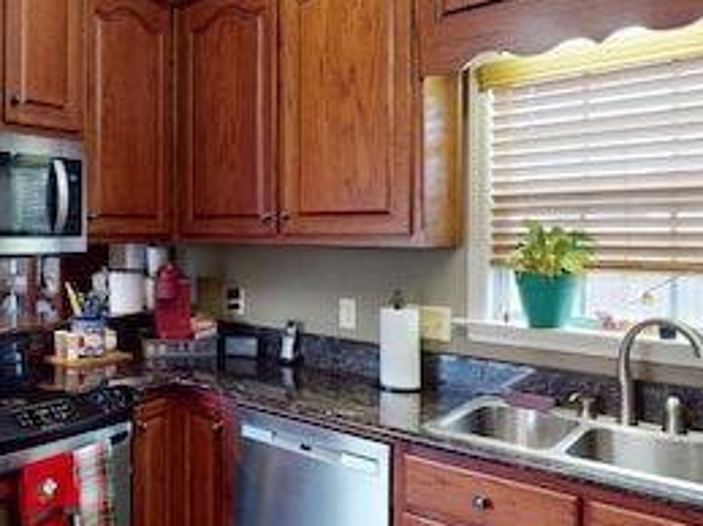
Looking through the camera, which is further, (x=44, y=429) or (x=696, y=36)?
(x=696, y=36)

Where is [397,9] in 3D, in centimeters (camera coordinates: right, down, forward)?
(11, -83, 253)

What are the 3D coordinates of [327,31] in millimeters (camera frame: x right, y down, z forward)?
(-118, -827, 2674)

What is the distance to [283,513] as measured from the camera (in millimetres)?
2355

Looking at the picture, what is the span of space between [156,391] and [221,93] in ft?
4.13

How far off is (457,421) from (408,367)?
40 cm

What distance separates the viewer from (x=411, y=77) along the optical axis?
2.51 m

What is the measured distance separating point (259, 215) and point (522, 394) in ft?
3.67

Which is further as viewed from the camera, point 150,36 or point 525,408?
point 150,36

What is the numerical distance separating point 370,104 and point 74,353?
4.77ft

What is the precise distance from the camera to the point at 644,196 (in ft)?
8.28

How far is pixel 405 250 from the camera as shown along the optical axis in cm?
285

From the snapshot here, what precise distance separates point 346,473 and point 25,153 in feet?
4.83

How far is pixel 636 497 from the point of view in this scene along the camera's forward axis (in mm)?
1814

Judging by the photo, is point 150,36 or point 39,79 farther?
point 150,36

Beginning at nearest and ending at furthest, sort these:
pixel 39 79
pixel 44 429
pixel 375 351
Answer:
pixel 44 429 < pixel 39 79 < pixel 375 351

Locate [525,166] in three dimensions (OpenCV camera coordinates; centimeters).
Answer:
(54, -32, 270)

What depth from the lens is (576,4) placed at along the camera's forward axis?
2247mm

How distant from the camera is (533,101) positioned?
8.81 ft

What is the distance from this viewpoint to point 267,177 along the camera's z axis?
2.80m

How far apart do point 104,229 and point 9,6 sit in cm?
89

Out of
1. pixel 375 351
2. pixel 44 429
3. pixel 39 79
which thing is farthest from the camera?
pixel 375 351

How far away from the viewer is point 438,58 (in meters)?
2.46
